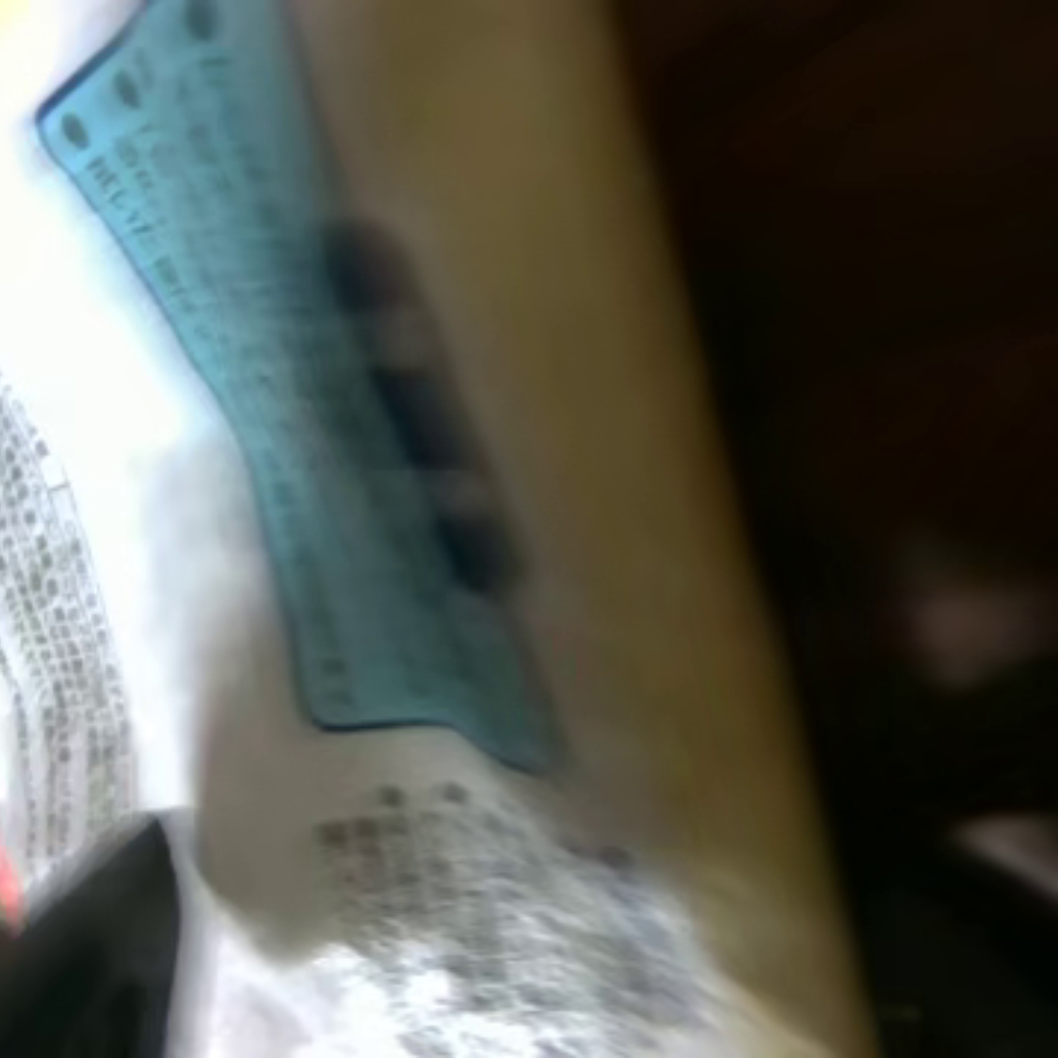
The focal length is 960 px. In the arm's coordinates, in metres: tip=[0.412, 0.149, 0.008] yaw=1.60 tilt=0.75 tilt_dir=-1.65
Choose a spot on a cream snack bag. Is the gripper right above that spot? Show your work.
Cream snack bag: pixel (377, 612)
Going straight down, the gripper lands at: (626, 774)
Gap right in the image ≈ -0.004 m
Gap up in the image ≈ 0.031 m
Image right, in the arm's axes = (cos(yaw), sin(yaw)) = (cos(1.60), sin(1.60)) = (-0.029, 1.000)
Image up, in the arm's axes = (-sin(yaw), cos(yaw)) = (-1.000, -0.029)
Move = gap right * image right + gap up * image up = -0.004 * (-0.029, 1.000) + 0.031 * (-1.000, -0.029) = (-0.031, -0.005) m
New position = tip + move = (0.412, 0.149) + (-0.031, -0.005) = (0.381, 0.144) m
Distance to move = sqrt((-0.031)^2 + (-0.005)^2) = 0.031 m
Lined up (within 0.02 m)? 0.031 >= 0.02, so no
